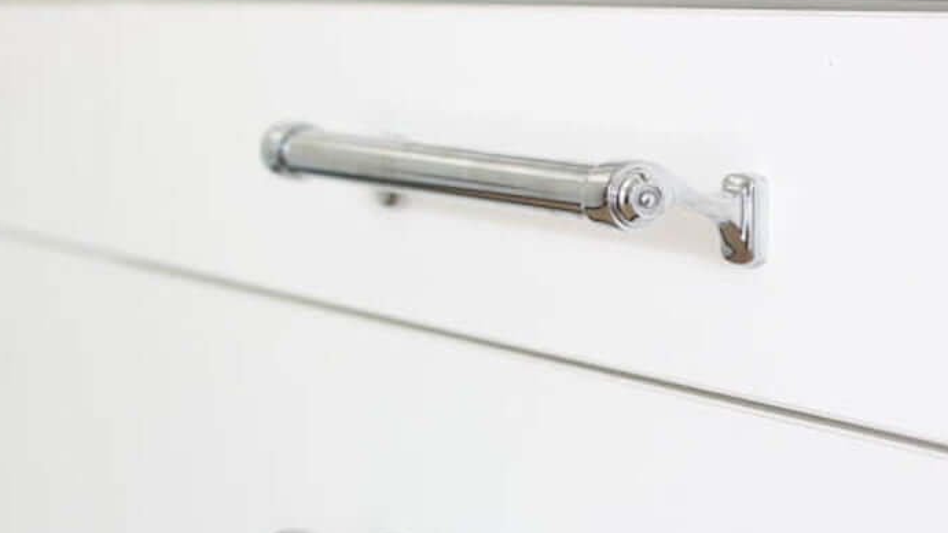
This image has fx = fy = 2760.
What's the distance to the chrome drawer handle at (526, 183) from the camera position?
It's about 66.4 cm away.

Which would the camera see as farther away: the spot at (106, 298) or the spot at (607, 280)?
Farther: the spot at (106, 298)

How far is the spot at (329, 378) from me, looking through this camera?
I'd say 77.4 cm.

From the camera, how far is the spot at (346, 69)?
It's roughly 75.9 cm from the lens.

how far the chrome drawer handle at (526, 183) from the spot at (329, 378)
approx 12.8 cm

